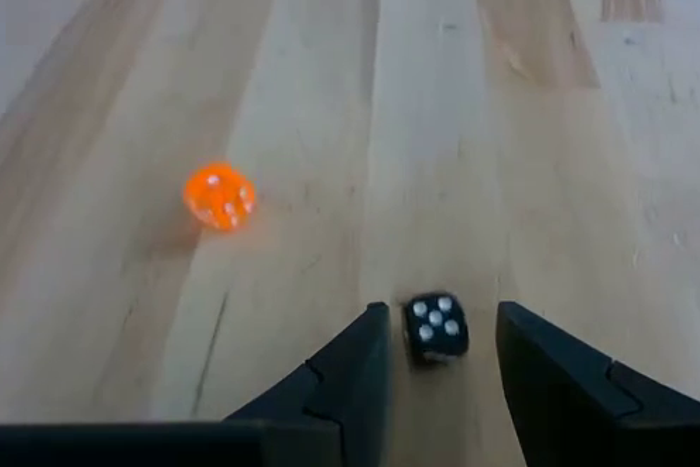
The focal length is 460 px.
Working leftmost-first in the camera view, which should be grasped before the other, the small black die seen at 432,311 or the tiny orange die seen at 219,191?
The tiny orange die.
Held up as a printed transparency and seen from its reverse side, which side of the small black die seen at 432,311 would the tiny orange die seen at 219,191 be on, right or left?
Right.
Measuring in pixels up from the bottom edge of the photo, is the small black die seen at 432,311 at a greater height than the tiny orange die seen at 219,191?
No.
